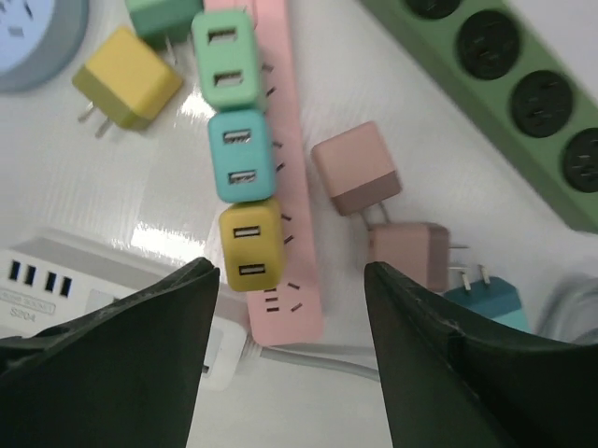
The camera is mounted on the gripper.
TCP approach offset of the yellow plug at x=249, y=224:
0.024 meters
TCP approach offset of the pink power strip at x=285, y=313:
0.018 meters
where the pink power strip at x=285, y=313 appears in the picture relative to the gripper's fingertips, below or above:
below
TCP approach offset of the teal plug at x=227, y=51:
0.073 meters
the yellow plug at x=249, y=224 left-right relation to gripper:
left
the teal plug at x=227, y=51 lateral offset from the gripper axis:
0.027 meters left
